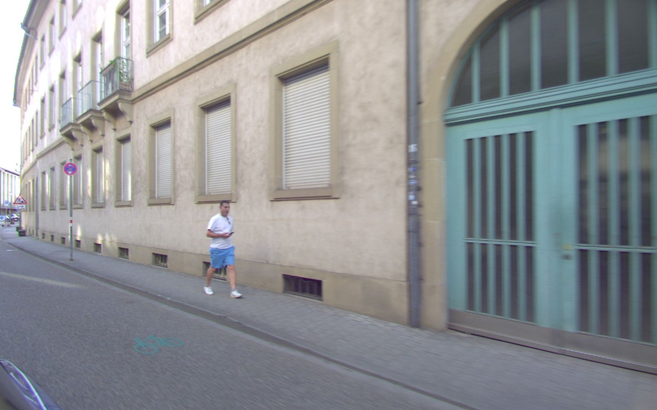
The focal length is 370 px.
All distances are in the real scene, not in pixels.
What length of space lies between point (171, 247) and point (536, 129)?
8.42 m

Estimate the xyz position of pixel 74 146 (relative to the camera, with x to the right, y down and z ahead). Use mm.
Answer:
(-10323, -2315, 14996)

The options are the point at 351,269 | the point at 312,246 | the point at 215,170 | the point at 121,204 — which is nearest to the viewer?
the point at 351,269

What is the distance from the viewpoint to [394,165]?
4957 millimetres

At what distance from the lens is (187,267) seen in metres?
8.83

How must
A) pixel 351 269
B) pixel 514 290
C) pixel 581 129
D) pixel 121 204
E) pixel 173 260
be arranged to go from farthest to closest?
pixel 121 204
pixel 173 260
pixel 351 269
pixel 514 290
pixel 581 129

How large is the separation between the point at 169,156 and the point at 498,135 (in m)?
8.44

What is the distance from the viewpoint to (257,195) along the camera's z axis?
6.98 meters

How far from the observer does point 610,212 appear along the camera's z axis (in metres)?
3.74

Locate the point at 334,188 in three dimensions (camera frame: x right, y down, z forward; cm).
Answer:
(10, -24, 567)

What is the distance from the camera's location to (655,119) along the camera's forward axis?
3.47 metres

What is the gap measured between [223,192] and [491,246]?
18.5 ft

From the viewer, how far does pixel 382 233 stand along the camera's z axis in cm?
507

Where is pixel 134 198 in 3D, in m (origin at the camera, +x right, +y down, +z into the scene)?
(-5.83, -0.18, 11.07)

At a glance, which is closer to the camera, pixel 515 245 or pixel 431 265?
pixel 515 245

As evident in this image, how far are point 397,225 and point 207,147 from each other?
5.42 meters

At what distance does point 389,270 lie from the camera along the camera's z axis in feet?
16.4

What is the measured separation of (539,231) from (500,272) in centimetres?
63

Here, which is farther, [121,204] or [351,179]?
[121,204]

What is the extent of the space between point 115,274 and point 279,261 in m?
8.14

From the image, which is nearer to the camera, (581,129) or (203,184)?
(581,129)

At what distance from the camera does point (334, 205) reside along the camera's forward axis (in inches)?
222

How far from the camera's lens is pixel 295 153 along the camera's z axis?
6.53 meters
